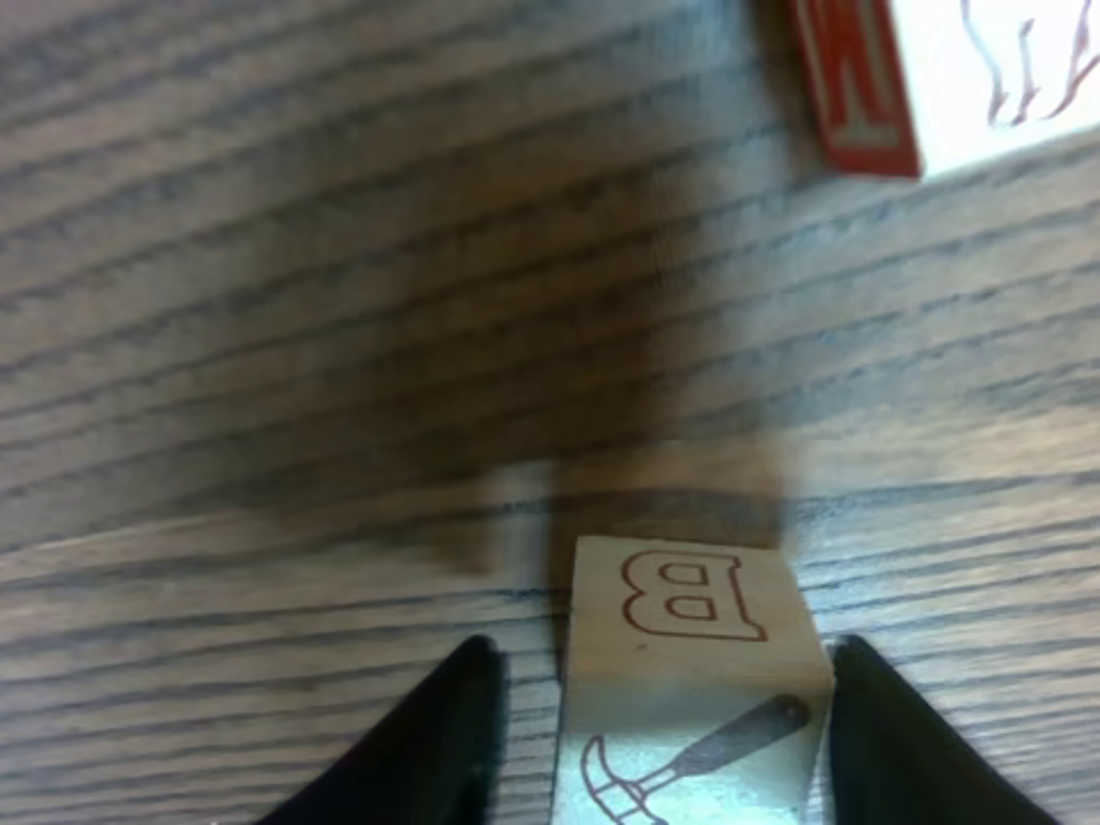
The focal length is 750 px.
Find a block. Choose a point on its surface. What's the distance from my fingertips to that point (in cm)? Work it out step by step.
Where the fingertips would meet: pixel (647, 678), depth ≈ 9.5 cm
Block: pixel (700, 677), depth ≈ 8.3 cm
Forward = object depth - fingertip depth = 8.3 - 9.5 = -1.2 cm
Right of the fingertips ≈ 0.6 cm
Down from the fingertips ≈ -0.5 cm
Distance = √(forward² + right² + down²) = √((-1.2)² + 0.6² + (-0.5)²) = 1.4 cm
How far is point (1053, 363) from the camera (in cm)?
10.3
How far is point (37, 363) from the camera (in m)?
0.096
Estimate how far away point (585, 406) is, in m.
0.102
